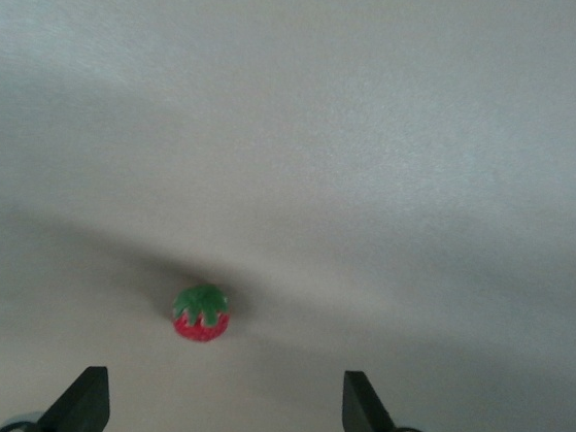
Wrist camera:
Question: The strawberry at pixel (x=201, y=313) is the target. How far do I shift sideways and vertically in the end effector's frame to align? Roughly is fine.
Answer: 2 cm to the left, 2 cm up

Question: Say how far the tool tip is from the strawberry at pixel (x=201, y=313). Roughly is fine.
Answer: 5 cm

